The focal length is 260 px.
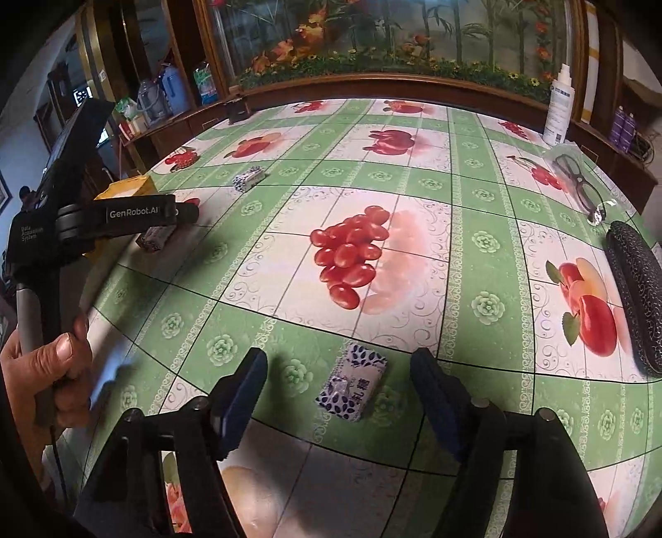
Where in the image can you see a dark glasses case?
[635,289]

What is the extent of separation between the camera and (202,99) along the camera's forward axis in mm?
1026

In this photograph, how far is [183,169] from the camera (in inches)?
13.17

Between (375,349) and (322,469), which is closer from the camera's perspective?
(322,469)

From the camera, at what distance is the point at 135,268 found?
19.8cm

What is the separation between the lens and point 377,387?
115 mm

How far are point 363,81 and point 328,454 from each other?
1221mm

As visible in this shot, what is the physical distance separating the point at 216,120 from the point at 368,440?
5.148ft

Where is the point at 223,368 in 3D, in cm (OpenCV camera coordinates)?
(-6.5, 4.7, 13.0)

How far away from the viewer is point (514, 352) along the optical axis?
113 mm

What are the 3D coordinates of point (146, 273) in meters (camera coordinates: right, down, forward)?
(-0.179, -0.011, 0.190)

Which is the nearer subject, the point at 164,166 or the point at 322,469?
the point at 322,469

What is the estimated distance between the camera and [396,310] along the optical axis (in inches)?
5.48

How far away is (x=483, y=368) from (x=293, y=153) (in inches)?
11.75

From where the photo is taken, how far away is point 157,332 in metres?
0.149

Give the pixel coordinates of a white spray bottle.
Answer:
(558, 108)

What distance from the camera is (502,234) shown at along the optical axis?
0.543ft

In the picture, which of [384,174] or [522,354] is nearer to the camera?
[522,354]

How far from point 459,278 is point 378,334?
6.5 centimetres

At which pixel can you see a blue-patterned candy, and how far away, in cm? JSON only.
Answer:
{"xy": [352, 387], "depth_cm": 10.3}
